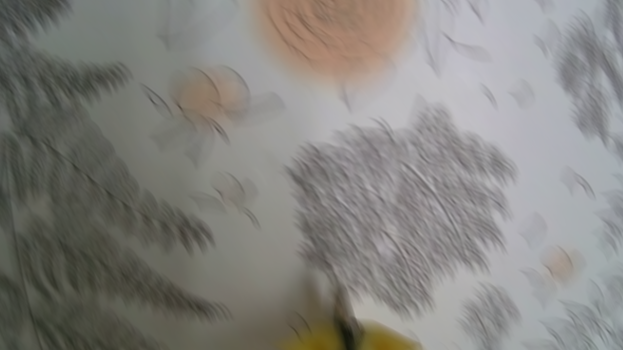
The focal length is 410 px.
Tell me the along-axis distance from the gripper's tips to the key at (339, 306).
0.7 inches
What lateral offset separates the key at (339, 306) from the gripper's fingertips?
0.1 inches to the left
